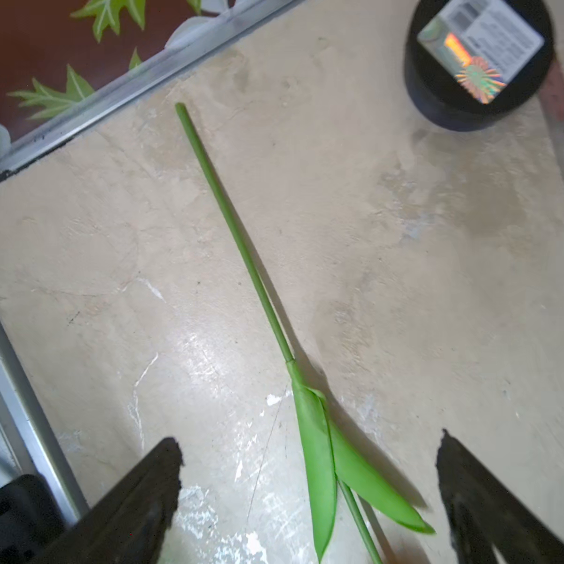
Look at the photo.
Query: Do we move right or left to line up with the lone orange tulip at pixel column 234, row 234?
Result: Left.
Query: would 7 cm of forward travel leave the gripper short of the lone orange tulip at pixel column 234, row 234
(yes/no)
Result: Yes.
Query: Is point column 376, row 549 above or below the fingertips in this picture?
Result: Below.
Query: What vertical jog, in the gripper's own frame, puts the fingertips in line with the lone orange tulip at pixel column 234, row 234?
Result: 2.3 cm up.
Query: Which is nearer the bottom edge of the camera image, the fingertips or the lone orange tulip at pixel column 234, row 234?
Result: The fingertips.
